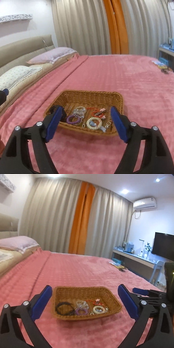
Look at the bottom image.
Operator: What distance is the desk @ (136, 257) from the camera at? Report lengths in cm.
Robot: approx. 149.4 cm
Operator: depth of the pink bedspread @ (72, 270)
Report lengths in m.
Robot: approx. 0.749 m
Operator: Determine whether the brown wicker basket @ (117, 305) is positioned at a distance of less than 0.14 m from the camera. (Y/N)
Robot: N
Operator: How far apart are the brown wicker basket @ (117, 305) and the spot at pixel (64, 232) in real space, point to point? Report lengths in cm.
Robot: approx. 185.4 cm
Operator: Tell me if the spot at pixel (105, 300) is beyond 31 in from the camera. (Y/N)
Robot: N
